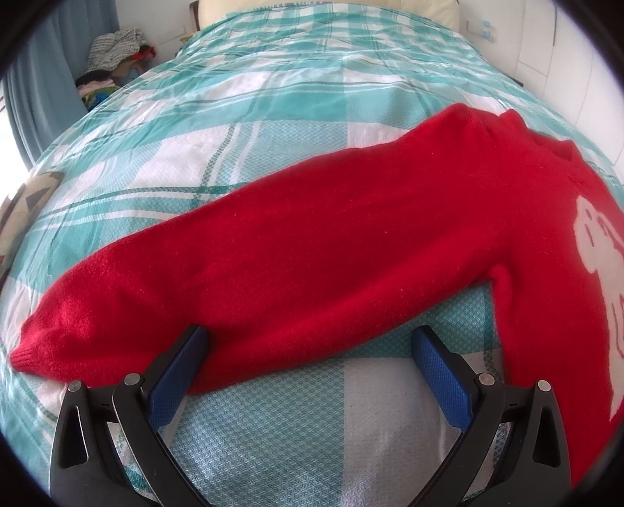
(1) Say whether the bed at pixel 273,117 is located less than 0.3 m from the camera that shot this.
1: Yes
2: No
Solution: 1
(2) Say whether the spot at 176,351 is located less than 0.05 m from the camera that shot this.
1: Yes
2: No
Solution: 2
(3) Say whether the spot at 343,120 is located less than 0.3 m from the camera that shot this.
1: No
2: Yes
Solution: 2
